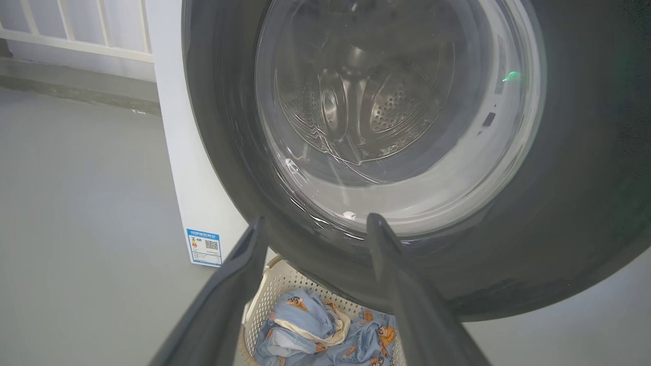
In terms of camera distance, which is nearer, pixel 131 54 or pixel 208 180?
pixel 208 180

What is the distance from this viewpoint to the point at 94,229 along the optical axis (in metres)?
0.601

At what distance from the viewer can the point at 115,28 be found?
1005 mm

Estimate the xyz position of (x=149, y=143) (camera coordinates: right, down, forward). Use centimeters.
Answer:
(-67.0, -12.9, 96.0)

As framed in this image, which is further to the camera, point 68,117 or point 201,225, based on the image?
point 68,117

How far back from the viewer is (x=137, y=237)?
23.98 inches

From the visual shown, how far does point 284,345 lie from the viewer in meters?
0.422

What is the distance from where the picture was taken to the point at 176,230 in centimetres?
64.7

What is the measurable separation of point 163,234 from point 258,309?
0.358 m

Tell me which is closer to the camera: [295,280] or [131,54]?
[295,280]

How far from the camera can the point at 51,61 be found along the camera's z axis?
1139 mm

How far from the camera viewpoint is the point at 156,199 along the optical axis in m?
0.723

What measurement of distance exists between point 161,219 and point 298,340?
0.487 metres

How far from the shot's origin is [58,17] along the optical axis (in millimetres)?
971

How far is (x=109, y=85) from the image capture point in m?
1.142

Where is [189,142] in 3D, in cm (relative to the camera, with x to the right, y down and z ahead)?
(-21.4, -5.5, 39.9)

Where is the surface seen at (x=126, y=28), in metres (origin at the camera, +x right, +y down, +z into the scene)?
(-0.817, -0.614, 1.007)

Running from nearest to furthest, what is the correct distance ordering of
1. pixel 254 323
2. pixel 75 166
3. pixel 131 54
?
pixel 254 323 → pixel 75 166 → pixel 131 54

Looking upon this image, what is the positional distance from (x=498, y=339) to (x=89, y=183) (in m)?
1.182

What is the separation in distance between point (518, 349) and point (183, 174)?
2.729ft

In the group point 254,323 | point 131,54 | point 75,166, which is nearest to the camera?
point 254,323

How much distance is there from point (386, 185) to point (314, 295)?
10.05 inches

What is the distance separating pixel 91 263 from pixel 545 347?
1.082m
